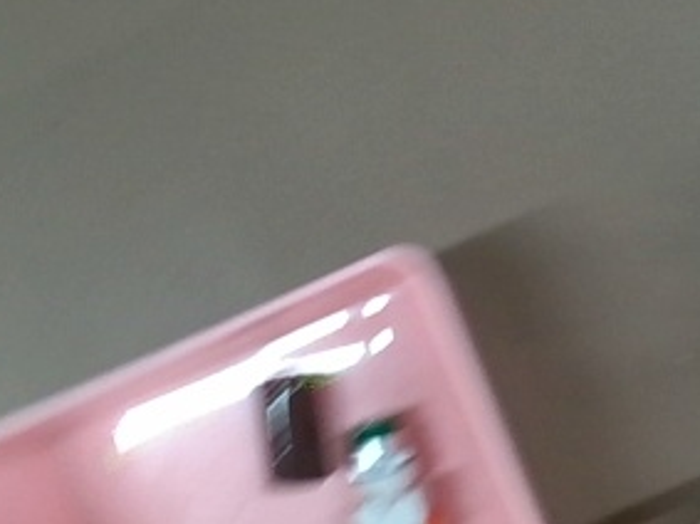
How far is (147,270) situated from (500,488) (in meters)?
0.201

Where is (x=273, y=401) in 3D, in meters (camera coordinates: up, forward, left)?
(-0.066, 0.454, 0.036)

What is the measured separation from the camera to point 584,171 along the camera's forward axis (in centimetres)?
43.7

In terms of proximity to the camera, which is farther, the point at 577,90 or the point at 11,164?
the point at 11,164

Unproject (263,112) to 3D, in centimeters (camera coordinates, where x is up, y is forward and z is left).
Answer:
(6.9, 46.7, 3.9)

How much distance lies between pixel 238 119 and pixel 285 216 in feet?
0.163

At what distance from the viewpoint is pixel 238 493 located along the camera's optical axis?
473 mm

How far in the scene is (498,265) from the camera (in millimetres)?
445

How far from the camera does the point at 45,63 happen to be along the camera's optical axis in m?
0.489

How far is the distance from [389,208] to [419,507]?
0.457ft

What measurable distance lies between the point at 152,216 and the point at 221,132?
0.053 m

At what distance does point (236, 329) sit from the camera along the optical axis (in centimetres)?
37.7

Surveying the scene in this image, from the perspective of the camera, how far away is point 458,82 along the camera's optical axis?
44.8 cm

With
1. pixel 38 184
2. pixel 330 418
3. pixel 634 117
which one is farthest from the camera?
pixel 38 184

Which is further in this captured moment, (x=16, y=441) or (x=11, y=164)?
(x=11, y=164)

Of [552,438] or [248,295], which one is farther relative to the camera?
[248,295]

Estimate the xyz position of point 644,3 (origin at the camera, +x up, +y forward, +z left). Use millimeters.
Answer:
(114, 431, -131)

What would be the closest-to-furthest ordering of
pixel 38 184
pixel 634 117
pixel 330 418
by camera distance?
pixel 634 117
pixel 330 418
pixel 38 184

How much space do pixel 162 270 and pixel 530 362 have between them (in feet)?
0.600

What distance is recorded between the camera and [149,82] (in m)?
0.478

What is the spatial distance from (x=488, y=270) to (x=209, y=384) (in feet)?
0.482

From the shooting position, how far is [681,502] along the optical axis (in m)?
0.429

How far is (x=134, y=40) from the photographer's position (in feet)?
1.573
